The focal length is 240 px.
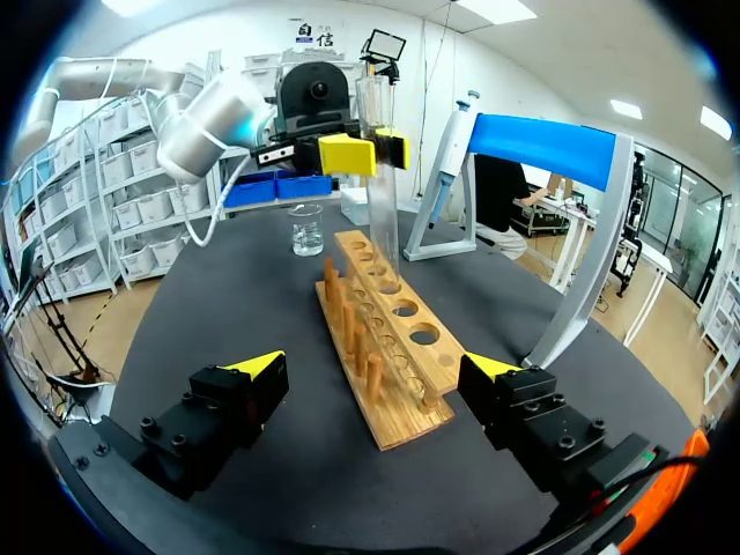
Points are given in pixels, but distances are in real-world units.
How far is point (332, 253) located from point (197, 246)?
34.3cm

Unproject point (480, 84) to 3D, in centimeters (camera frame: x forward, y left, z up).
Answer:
(224.5, -135.9, 237.7)

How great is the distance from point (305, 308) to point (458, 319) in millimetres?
201

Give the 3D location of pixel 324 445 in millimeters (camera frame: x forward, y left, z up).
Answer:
(158, 41, -143)

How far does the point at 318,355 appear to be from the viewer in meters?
0.246

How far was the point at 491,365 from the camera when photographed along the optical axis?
0.084 m

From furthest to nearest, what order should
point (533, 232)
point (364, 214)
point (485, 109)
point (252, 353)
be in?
point (533, 232) > point (485, 109) > point (364, 214) > point (252, 353)

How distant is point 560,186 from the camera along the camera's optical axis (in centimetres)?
140.6

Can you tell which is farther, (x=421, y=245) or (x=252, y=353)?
(x=421, y=245)

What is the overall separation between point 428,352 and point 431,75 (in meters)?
2.946

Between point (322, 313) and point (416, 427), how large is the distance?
0.186m

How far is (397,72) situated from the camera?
147.5 cm

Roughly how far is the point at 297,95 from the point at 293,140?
0.154 feet

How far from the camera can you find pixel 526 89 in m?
2.446

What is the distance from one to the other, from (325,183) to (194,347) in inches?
65.96

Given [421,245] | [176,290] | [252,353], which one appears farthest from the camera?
[421,245]

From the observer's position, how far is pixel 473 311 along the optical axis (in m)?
0.314

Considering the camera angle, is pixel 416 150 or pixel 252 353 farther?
pixel 416 150

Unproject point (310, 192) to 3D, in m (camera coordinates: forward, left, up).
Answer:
(1.723, 0.481, 0.579)

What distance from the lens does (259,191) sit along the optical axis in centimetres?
155.8

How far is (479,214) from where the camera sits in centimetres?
163.6

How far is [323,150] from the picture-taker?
14.1 centimetres
